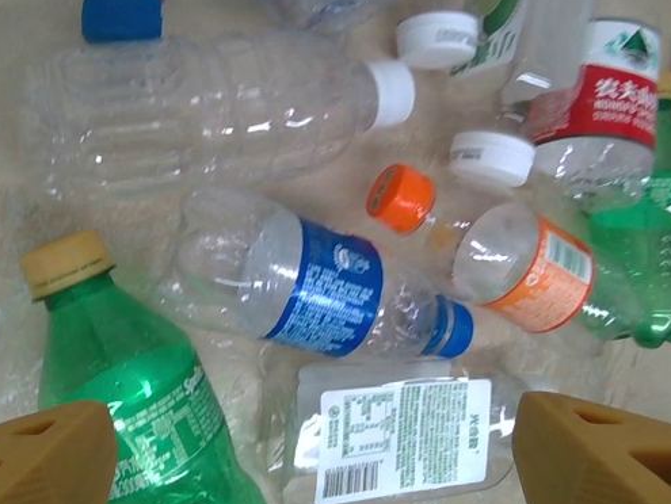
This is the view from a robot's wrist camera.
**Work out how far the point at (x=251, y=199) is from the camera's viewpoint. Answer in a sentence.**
Measured from the camera, the point at (x=251, y=199) is 21.3 centimeters away.

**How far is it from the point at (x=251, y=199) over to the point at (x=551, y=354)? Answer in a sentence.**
The point at (x=251, y=199) and the point at (x=551, y=354) are 23.1 centimeters apart.

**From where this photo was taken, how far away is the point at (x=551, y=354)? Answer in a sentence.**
In camera coordinates, the point at (x=551, y=354) has a depth of 34.4 centimeters.

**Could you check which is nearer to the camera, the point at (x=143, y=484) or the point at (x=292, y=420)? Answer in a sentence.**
Looking at the point at (x=143, y=484) and the point at (x=292, y=420), the camera sits closer to the point at (x=143, y=484).

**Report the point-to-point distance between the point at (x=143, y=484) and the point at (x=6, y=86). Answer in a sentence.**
The actual distance between the point at (x=143, y=484) and the point at (x=6, y=86) is close to 16.9 centimeters.

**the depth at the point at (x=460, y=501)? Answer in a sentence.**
The distance from the camera to the point at (x=460, y=501) is 32.2 centimeters.

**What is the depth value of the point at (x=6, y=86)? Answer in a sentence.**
The distance between the lens and the point at (x=6, y=86) is 21.0 centimeters.

